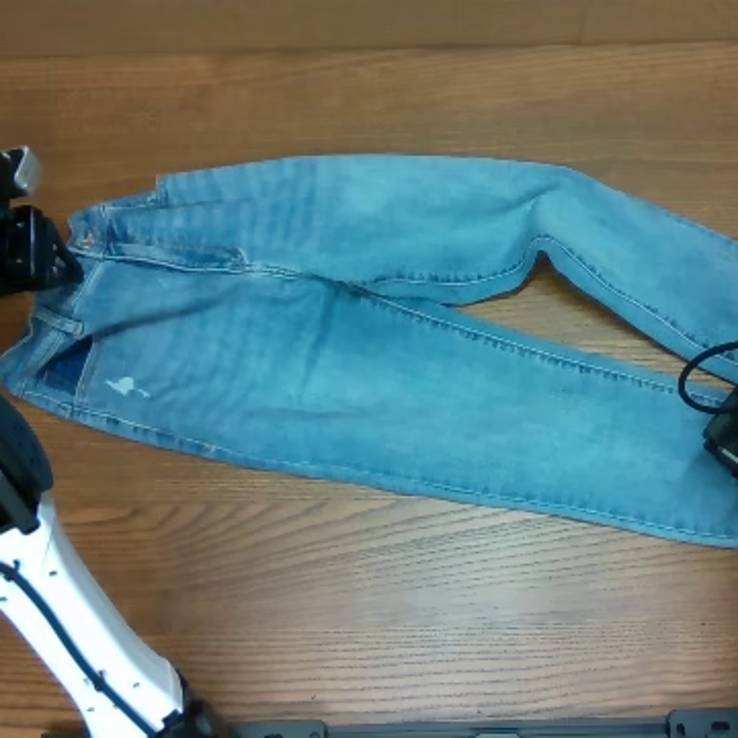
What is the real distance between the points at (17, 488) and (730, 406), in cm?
58.0
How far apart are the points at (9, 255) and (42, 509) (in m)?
0.294
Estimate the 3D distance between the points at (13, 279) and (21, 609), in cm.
31.7
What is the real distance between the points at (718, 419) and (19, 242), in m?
0.626
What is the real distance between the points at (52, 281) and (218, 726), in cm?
40.8
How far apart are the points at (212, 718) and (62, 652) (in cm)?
14.1
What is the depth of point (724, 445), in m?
0.822
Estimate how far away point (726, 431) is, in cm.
82.7
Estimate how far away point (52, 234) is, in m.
0.838
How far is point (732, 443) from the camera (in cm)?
82.3
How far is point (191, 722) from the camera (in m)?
0.683
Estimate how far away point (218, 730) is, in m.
0.711
